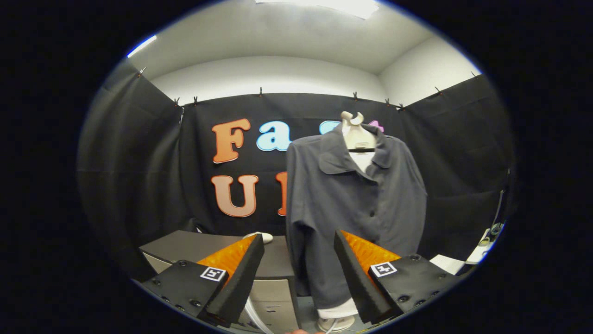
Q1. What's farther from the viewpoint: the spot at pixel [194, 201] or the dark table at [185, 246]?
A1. The spot at pixel [194, 201]

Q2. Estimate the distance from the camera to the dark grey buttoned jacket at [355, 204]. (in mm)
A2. 366 millimetres

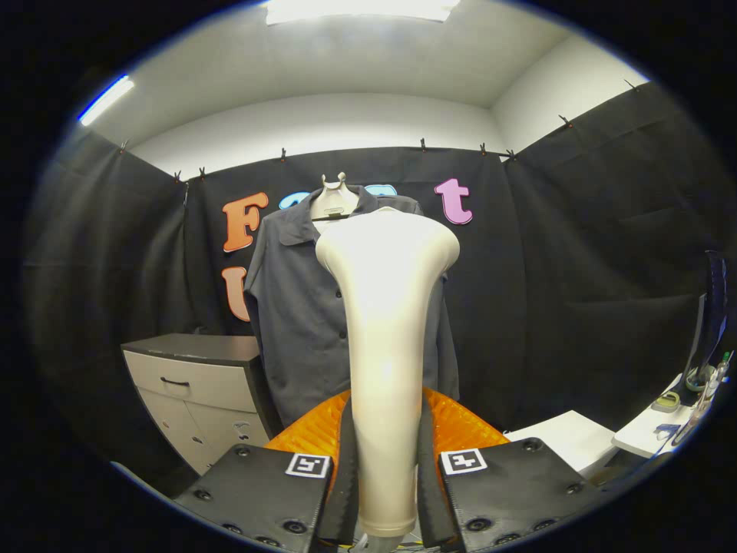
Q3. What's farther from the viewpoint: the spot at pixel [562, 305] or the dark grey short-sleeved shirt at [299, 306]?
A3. The spot at pixel [562, 305]

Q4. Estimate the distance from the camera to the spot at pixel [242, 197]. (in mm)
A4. 1268 millimetres

